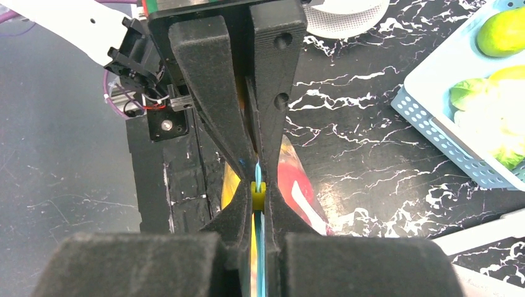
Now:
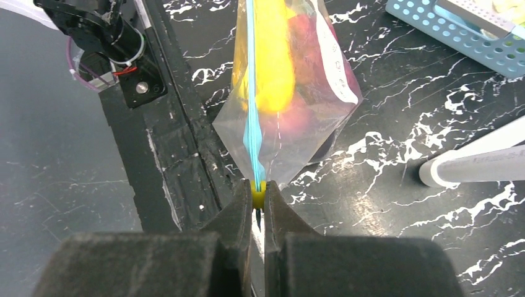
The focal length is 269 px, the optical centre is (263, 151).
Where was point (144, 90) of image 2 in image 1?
[168, 127]
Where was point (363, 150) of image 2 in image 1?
[350, 223]
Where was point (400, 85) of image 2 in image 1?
[392, 172]
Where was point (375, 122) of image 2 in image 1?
[365, 200]
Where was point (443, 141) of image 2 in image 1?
[419, 229]
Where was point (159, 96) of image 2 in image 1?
[180, 135]
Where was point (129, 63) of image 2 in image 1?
[159, 101]
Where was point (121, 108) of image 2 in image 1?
[144, 139]
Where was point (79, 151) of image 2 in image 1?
[97, 170]
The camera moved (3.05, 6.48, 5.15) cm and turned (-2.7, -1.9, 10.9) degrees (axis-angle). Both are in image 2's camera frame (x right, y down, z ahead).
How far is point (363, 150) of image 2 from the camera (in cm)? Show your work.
Same point in image 1: (350, 223)
Lens distortion: small
Without the rotation = (350, 223) rotated by (2.7, 1.9, -10.9) degrees = (370, 192)
Parallax in y = 192 − 150 = 42 px
Pixels from centre = 192 − 151 = 41 px
Depth = (focal length × move down − pixels from centre × move ahead) / parallax = (269 × 6.48 − 41 × 5.15) / 42 = (1743.12 − 211.15) / 42 = 1531.97 / 42 = 36.5 cm
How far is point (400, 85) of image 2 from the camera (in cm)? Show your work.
Same point in image 1: (392, 172)
Lens distortion: small
Without the rotation = (392, 172) rotated by (2.7, 1.9, -10.9) degrees = (404, 134)
Parallax in y = 134 − 85 = 49 px
Pixels from centre = 134 − 151 = -17 px
Depth = (focal length × move down − pixels from centre × move ahead) / parallax = (269 × 6.48 − (-17) × 5.15) / 49 = (1743.12 − (-87.55)) / 49 = 1830.67 / 49 = 37.4 cm
